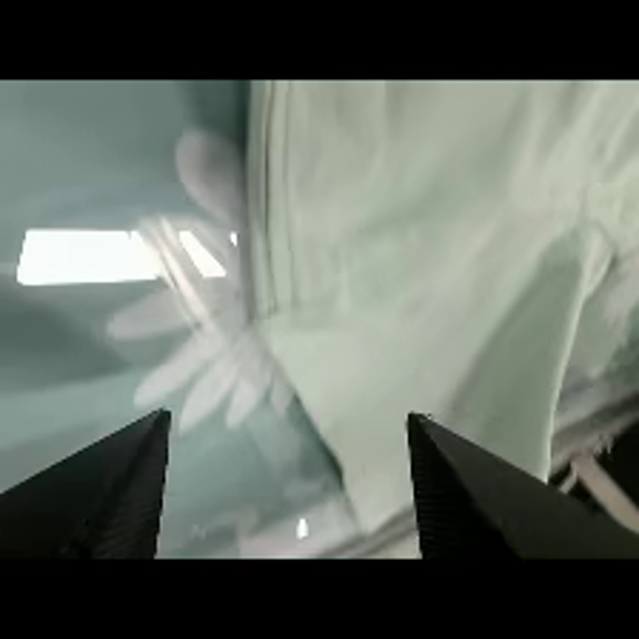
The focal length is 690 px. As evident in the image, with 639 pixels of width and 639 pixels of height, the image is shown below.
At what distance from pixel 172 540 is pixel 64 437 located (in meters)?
0.090

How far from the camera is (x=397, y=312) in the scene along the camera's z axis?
25.3 centimetres

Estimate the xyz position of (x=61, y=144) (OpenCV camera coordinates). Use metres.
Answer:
(-0.045, -0.036, 0.131)

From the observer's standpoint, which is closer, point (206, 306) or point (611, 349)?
point (206, 306)

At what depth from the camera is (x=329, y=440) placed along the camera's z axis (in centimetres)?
28.4

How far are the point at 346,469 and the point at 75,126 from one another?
221 mm

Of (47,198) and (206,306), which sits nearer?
(47,198)

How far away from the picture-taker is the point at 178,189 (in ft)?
0.508

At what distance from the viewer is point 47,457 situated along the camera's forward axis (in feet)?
0.602

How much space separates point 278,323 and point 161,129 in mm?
82

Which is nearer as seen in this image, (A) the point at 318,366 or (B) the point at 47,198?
(B) the point at 47,198

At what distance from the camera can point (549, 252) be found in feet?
0.993

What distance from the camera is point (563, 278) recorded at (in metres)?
0.327

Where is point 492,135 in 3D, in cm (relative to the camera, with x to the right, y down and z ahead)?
(6.2, -6.2, 21.8)

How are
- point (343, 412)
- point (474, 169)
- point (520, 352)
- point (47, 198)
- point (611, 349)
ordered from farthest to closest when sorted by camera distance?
point (611, 349) → point (520, 352) → point (343, 412) → point (474, 169) → point (47, 198)

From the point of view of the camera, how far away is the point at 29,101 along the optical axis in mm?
122

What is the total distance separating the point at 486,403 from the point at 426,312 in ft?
0.416

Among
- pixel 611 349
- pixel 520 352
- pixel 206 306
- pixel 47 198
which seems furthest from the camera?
pixel 611 349

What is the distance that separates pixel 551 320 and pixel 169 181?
255 millimetres

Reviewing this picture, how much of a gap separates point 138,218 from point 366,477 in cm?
22.1

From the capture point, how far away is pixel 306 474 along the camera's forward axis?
11.54 inches

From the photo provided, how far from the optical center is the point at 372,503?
36.7 centimetres

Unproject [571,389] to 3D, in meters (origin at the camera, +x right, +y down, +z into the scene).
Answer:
(0.191, 0.041, 0.479)
